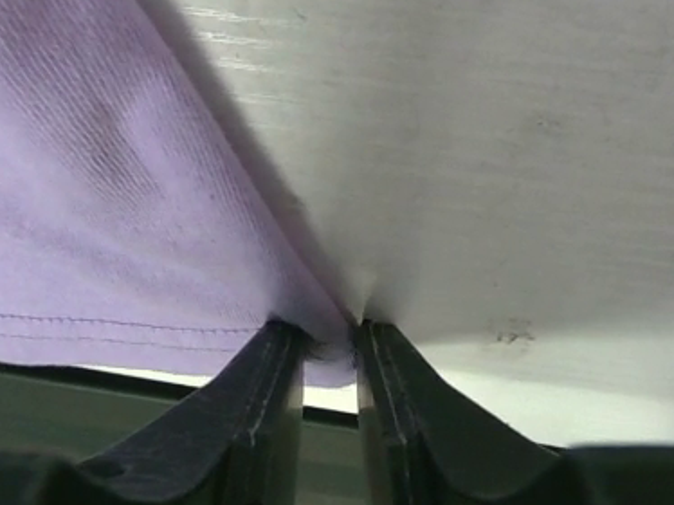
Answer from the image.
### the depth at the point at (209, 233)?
11.9 cm

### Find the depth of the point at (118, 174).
10.8 cm

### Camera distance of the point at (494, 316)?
14.7 cm

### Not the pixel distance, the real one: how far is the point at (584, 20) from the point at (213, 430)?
6.6 cm

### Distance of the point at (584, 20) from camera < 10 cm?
Yes

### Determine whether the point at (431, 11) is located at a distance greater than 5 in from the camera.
No

